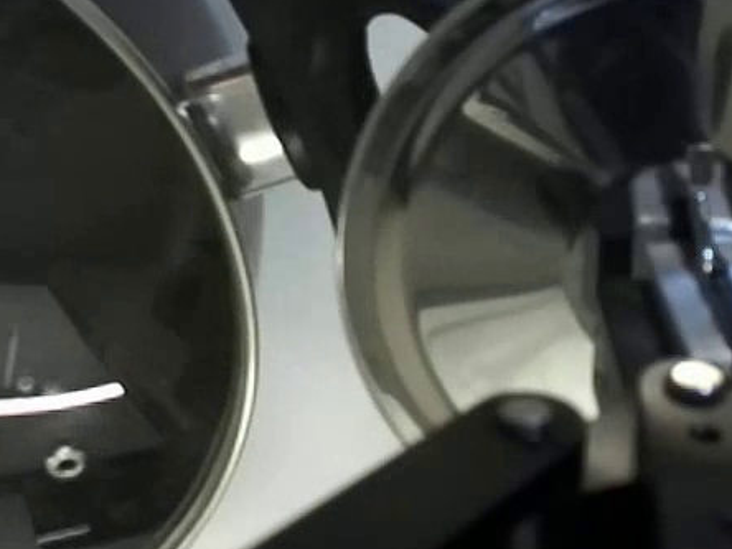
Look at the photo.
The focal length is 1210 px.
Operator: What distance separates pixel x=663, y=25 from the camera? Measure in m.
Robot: roughly 0.167 m
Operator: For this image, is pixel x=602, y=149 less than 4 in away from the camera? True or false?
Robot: false
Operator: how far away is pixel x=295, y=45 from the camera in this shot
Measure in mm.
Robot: roughly 264 mm
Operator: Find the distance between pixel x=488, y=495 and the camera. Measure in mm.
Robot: roughly 109 mm
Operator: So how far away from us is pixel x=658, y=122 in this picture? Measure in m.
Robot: roughly 0.172 m
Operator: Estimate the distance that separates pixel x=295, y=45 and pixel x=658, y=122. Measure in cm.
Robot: roughly 11.2 cm
